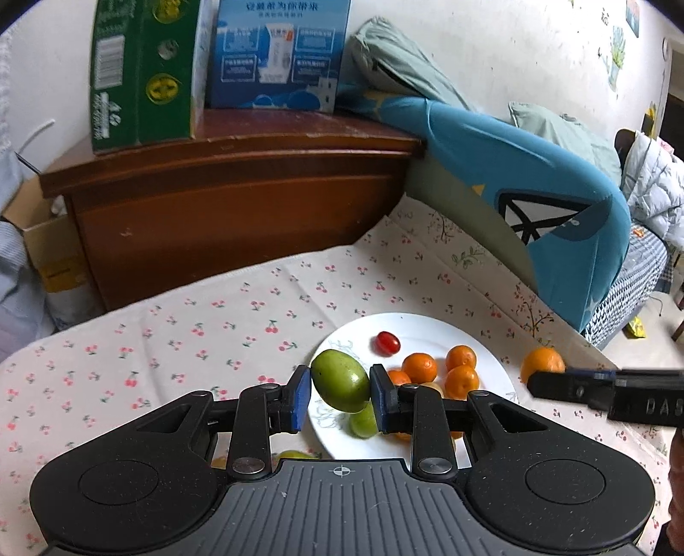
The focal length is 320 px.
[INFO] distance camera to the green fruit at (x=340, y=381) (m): 0.138
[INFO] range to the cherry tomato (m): 0.307
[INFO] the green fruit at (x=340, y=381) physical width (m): 0.032
